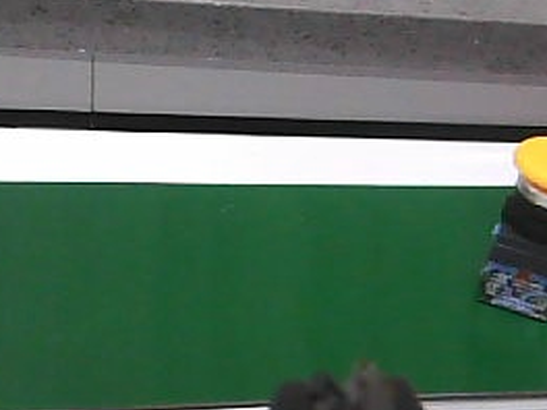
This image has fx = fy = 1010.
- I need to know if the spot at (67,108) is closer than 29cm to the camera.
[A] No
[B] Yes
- [A]
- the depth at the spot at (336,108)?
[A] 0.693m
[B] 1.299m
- [A]
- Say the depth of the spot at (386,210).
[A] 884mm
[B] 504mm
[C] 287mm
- [B]
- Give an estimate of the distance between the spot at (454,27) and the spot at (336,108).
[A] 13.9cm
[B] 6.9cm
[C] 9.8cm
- [C]
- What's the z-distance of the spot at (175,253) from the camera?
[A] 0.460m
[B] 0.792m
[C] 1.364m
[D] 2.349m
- [A]
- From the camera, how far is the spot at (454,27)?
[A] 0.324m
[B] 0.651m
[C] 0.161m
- [B]
